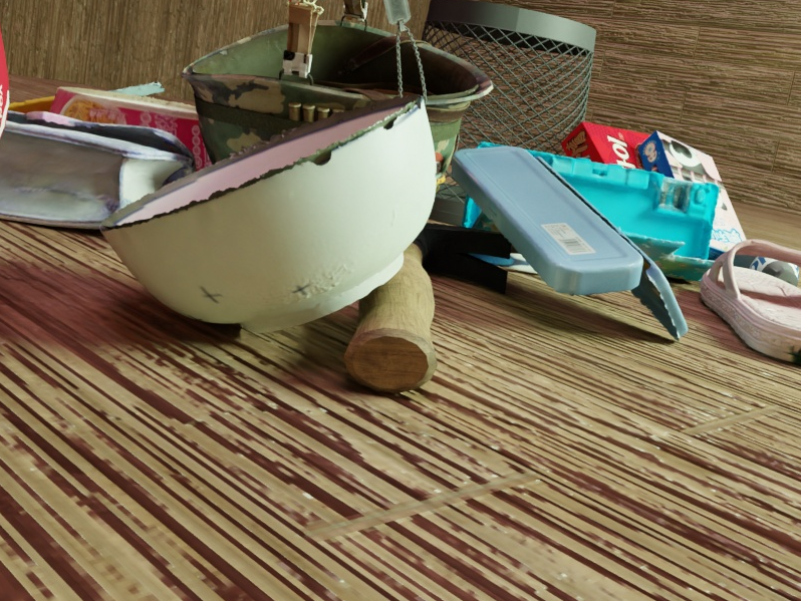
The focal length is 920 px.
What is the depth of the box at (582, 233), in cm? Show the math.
Opposite edges: (466, 148), (676, 340)
Actual span ≈ 19.3 cm
Span in pixels = sqrt((676 - 466)^2 + (340 - 148)^2) = 285 px
Depth = focal length * actual span / span in pixels = 920 * 19.3 / 285 = 62.3 cm
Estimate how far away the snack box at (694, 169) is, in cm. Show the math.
Opposite edges: (653, 131), (736, 243)
Actual span ≈ 14.3 cm
Span in pixels = sqrt((736 - 653)^2 + (243 - 131)^2) = 139 px
Depth = focal length * actual span / span in pixels = 920 * 14.3 / 139 = 94.6 cm
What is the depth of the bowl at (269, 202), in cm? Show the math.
Opposite edges: (125, 265), (433, 136)
Actual span ≈ 15.4 cm
Span in pixels = sqrt((433 - 125)^2 + (265 - 136)^2) = 334 px
Depth = focal length * actual span / span in pixels = 920 * 15.4 / 334 = 42.4 cm
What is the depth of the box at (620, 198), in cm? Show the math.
Opposite edges: (528, 153), (718, 193)
Actual span ≈ 16.8 cm
Span in pixels = sqrt((718 - 528)^2 + (193 - 153)^2) = 194 px
Depth = focal length * actual span / span in pixels = 920 * 16.8 / 194 = 79.7 cm
